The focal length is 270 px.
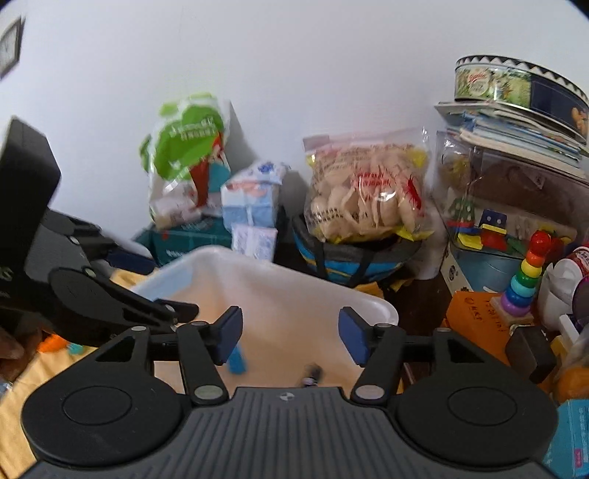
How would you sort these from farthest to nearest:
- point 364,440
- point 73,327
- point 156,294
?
point 156,294, point 73,327, point 364,440

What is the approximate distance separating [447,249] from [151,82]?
0.83 m

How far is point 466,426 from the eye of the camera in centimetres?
4.0

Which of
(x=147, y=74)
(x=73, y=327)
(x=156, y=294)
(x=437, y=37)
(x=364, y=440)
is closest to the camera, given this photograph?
(x=364, y=440)

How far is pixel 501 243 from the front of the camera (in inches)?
13.51

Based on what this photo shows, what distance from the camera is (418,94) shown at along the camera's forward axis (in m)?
0.48

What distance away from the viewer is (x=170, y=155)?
0.49m

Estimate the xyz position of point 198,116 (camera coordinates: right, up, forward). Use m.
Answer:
(-0.197, 0.279, 0.507)

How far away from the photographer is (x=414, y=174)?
44.4 cm

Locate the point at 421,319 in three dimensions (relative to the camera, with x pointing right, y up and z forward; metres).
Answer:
(0.234, -0.127, 0.448)

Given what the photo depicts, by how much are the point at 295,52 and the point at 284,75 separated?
2.40 inches

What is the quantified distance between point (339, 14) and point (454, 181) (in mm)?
429

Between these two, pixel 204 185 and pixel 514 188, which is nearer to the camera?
pixel 514 188

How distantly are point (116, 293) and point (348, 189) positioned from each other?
399 millimetres

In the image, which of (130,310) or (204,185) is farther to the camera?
(204,185)

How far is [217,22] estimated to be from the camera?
46.0 cm

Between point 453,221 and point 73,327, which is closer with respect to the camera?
point 73,327

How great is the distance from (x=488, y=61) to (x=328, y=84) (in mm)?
352

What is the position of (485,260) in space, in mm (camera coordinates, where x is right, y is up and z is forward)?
(327, -19, 380)

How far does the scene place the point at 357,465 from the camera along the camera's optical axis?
3.6 centimetres

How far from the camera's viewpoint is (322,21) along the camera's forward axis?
441 mm

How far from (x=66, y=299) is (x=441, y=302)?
57.2 centimetres

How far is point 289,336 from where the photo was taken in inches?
13.94
